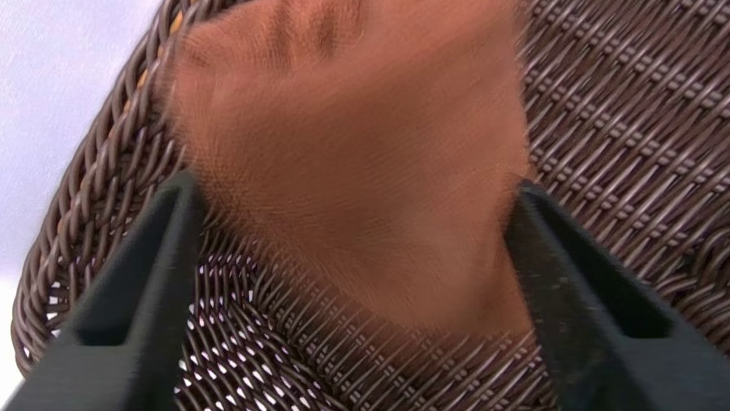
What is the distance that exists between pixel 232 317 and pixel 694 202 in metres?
0.188

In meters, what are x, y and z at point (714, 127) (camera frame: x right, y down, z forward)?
(0.113, -0.025, 0.182)

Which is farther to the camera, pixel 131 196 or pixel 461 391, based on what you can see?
pixel 461 391

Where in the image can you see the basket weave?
[670,68]

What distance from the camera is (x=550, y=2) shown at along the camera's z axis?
20.1cm

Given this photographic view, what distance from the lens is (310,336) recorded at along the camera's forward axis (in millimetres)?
243

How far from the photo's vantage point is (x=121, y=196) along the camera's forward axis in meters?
0.176

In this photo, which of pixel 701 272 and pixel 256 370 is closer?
pixel 701 272

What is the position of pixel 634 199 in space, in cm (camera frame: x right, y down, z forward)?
(9.3, -0.2, 19.1)

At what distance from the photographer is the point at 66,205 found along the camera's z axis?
173mm

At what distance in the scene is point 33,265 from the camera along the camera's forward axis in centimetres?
18.1

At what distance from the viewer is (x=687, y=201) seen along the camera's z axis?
18.5 cm

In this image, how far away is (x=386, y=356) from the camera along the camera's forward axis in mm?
229

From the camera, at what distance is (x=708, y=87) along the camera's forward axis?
0.182 m

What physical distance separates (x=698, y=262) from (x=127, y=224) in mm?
196

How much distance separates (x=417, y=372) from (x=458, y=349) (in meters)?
0.021

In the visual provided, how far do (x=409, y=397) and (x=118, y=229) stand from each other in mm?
136

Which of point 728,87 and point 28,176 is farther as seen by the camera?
point 28,176
